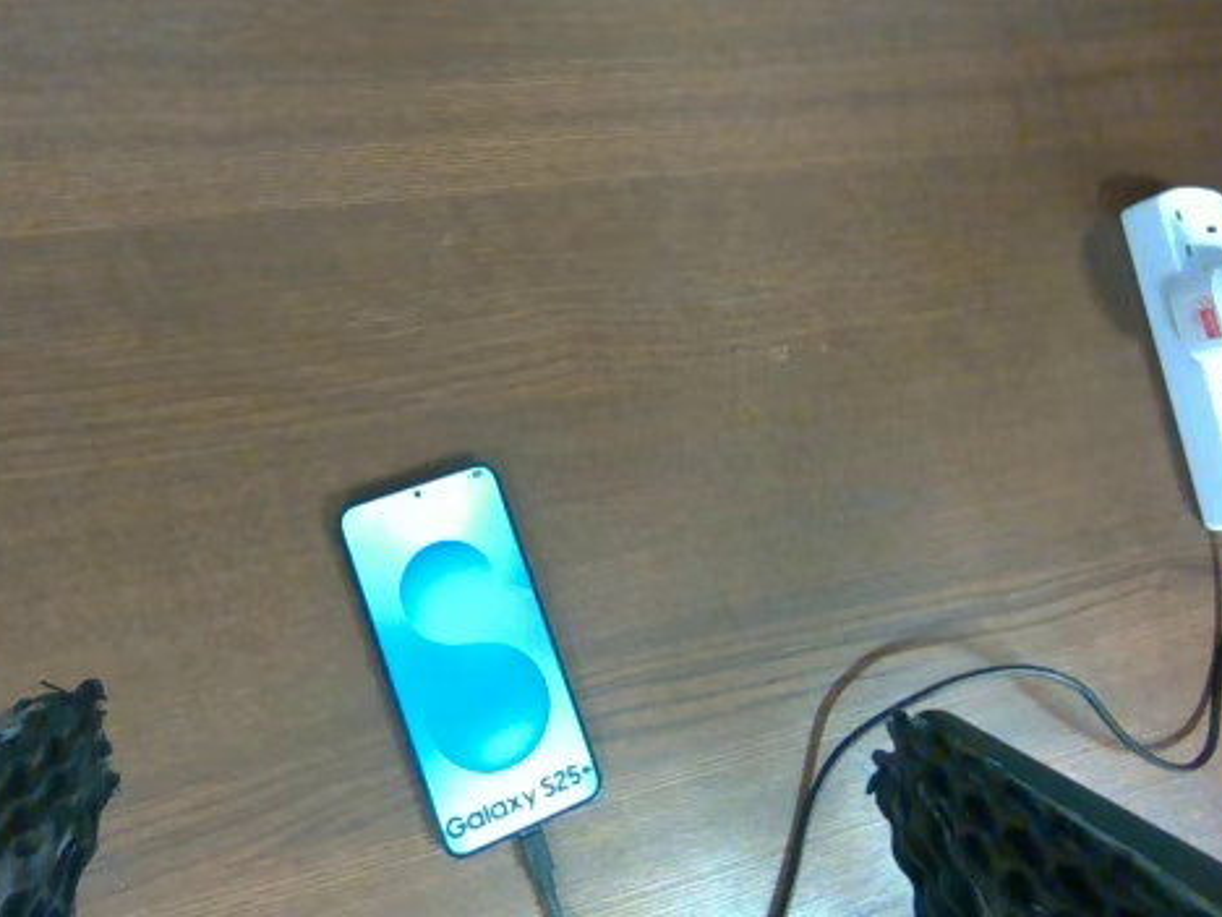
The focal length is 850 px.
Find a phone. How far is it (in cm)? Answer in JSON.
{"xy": [484, 693], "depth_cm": 36.9}
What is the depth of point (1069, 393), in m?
0.495
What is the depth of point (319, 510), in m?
0.374
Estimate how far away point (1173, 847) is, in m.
0.064
